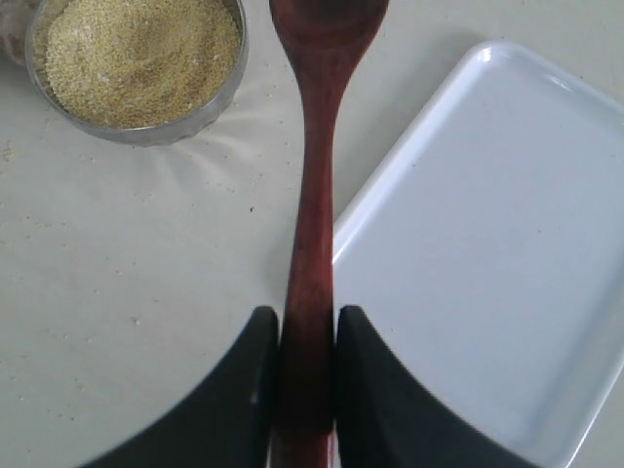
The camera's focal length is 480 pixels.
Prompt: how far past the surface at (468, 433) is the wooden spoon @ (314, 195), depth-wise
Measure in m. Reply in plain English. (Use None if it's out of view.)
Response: How much farther the wooden spoon @ (314, 195) is than the surface at (468, 433) from the camera: 0.052 meters.

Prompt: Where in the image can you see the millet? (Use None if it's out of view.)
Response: (137, 54)

